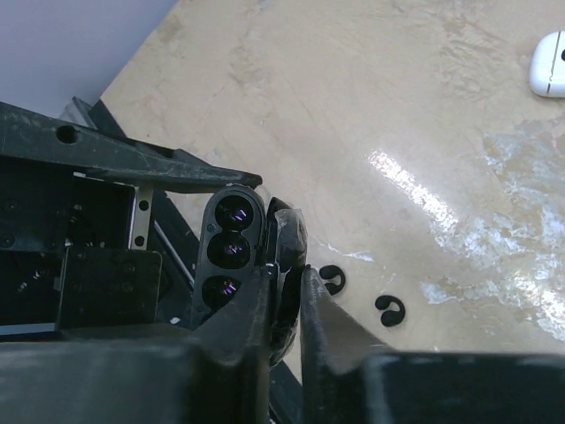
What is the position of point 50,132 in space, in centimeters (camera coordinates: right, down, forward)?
(-9.4, -3.2, 16.2)

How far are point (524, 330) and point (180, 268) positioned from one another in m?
0.34

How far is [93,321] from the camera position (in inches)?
7.42

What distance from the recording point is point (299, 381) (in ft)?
1.14

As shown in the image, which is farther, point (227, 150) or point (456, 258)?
point (227, 150)

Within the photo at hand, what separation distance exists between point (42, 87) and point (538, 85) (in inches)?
25.06

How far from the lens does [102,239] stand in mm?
204

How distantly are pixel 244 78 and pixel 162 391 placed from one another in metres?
0.48

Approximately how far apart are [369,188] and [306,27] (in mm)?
219

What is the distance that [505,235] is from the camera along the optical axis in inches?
11.93

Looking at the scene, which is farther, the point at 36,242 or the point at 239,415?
the point at 36,242

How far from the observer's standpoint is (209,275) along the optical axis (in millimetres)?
151

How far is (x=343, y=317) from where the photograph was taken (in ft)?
0.31

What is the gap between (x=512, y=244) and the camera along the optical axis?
299 mm

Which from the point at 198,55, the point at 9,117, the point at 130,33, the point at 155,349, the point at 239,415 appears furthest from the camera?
the point at 130,33

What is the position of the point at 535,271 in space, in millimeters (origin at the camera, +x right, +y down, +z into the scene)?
(189, 44, 287)

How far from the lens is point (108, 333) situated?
0.588 feet

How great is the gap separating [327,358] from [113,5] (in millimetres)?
658

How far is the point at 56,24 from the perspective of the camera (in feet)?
1.82

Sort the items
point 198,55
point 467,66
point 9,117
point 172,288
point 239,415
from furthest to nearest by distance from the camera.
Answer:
point 198,55 > point 172,288 > point 467,66 > point 9,117 > point 239,415

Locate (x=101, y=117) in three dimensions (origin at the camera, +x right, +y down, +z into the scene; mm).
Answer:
(-274, -143, 604)

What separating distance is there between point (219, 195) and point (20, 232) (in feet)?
0.31

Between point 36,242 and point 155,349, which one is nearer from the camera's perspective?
point 155,349
